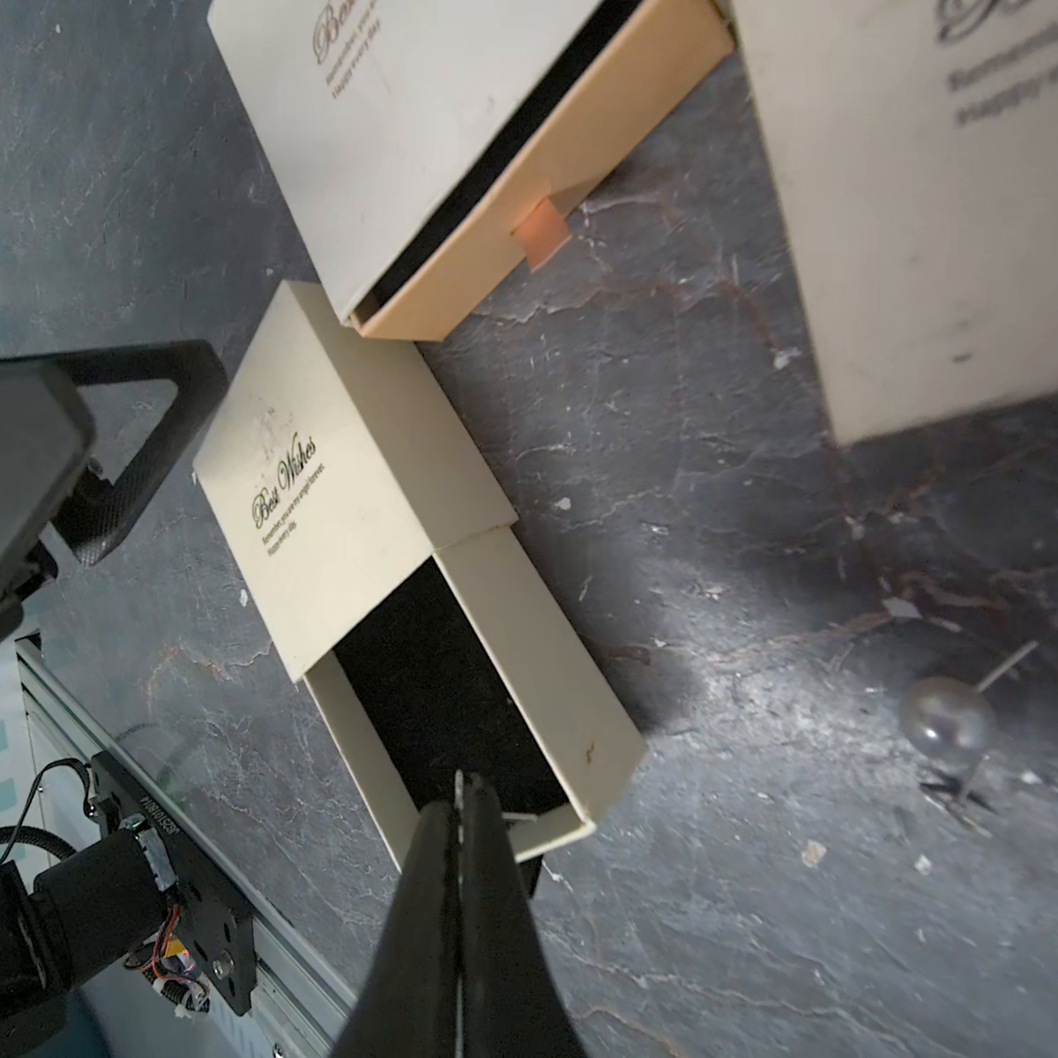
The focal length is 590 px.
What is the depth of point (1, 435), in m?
0.11
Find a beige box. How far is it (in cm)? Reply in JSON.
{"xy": [357, 501], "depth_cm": 15.0}
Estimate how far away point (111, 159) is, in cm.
28.5
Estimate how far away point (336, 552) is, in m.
0.16
